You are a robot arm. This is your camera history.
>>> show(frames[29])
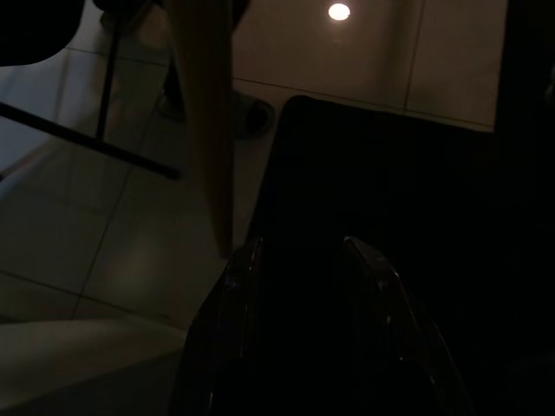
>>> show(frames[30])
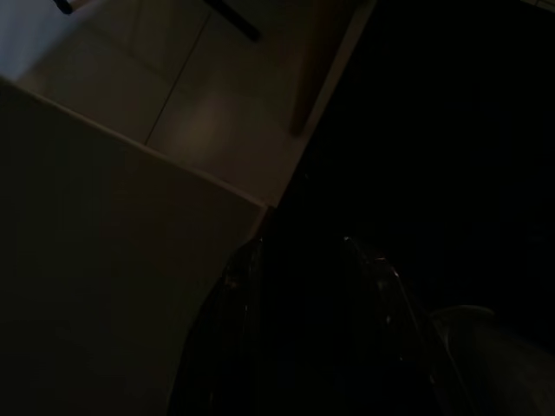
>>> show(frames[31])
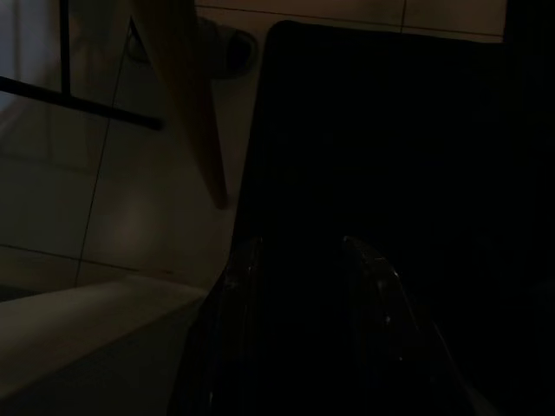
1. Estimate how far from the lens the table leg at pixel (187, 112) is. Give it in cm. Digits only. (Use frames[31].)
37.0
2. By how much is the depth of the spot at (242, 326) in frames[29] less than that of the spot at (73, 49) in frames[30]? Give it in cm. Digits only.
74.9
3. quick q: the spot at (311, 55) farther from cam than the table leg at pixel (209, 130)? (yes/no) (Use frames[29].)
yes
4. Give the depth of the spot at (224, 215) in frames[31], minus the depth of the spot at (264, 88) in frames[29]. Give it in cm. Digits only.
-15.5
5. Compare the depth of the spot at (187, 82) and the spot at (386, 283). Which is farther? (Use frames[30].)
spot at (187, 82)
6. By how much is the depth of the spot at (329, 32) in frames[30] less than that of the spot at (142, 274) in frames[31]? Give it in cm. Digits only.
33.6
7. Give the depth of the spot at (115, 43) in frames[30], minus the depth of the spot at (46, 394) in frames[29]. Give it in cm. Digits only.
56.6
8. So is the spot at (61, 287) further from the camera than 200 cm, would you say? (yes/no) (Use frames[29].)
no
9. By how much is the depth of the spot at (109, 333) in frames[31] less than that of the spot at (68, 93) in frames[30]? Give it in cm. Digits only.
49.1
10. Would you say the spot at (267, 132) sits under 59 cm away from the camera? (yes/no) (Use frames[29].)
no
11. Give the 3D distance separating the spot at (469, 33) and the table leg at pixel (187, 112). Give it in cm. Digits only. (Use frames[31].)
67.8
